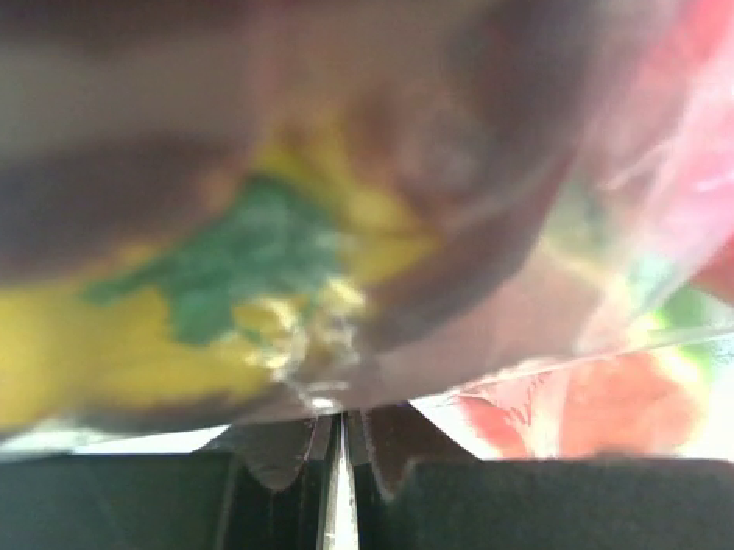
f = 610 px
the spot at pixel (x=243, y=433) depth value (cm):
9
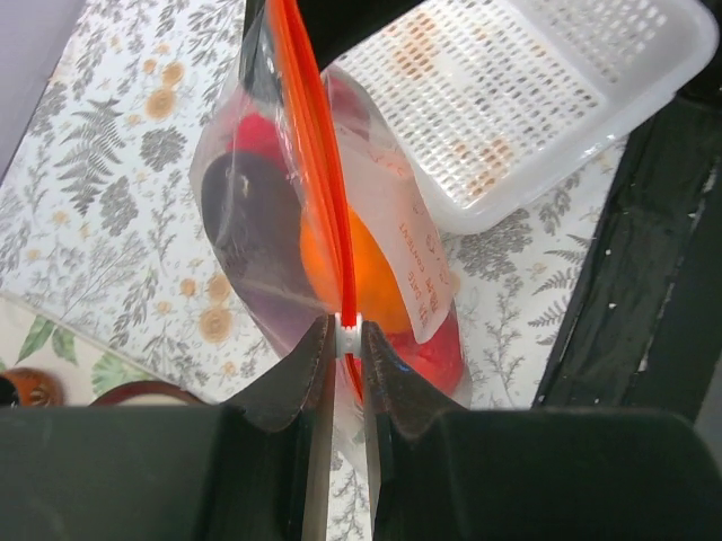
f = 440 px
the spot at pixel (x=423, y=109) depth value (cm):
48
